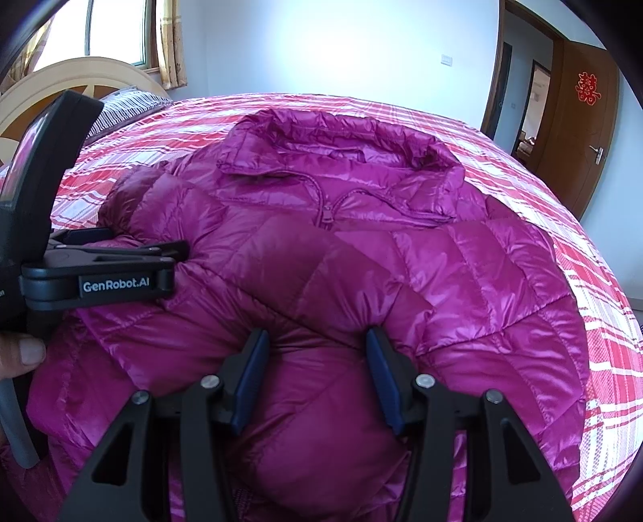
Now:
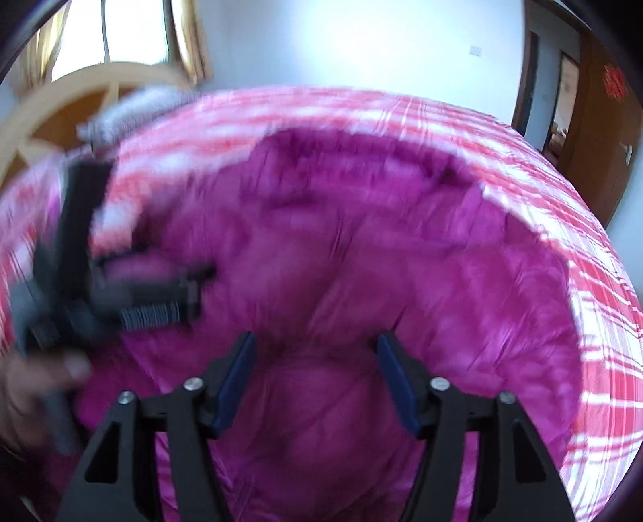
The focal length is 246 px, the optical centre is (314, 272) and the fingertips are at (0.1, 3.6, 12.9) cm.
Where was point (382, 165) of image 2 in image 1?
[361, 150]
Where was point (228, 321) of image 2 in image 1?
[206, 303]
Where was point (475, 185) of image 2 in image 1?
[456, 166]
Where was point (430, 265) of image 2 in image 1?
[422, 237]
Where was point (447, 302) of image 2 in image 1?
[442, 275]
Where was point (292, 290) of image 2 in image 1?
[276, 270]
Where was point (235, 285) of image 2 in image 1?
[212, 264]
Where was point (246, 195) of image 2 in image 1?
[221, 178]
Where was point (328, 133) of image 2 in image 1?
[309, 112]
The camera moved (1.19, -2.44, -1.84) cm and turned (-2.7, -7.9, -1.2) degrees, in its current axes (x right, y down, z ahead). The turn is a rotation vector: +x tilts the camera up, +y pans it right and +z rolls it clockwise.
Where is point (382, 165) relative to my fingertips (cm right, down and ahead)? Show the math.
Same point in image 1: (361, 150)
Lens distortion: large, but it mostly cancels out here
Corrected for the turn = (361, 150) rotated by (2.7, 7.9, 1.2) degrees = (402, 132)
Disparity in y = 132 - 165 = -33 px
Pixels from centre = 132 - 272 = -140 px
Depth = (focal length · move down - pixels from centre · move ahead) / disparity = (246 · (-2.44) - (-140) · (-1.84)) / (-33) = (-600.24 - 257.6) / (-33) = -857.84 / (-33) = 26.0 cm
Right of the camera ≈ 8.0 cm
Down from the camera ≈ -12.6 cm
Offset = (right, down, depth) - fingertips = (8.0, -12.6, 26.0) - (0.1, 3.6, 12.9) = (7.9, -16.2, 13.1) cm
If I closed now, would that point be between the fingertips? no
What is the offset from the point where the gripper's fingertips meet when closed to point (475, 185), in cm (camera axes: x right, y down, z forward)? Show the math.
Same point in image 1: (456, 166)
Lens distortion: too large to triangulate
Depth by eye ≈ 19.5 cm
Right of the camera ≈ 16.0 cm
Down from the camera ≈ -8.7 cm
Offset = (right, down, depth) - fingertips = (16.0, -8.7, 19.5) - (0.1, 3.6, 12.9) = (15.9, -12.3, 6.6) cm
If I closed now, would that point be between the fingertips? no
